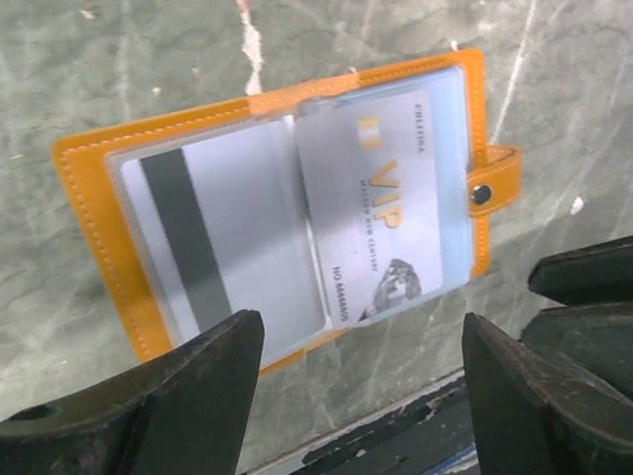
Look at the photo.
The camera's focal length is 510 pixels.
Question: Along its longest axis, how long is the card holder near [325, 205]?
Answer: 16.7 cm

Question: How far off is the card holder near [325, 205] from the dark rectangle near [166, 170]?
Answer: 5.5 cm

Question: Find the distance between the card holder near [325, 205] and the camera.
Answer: 18.4 cm

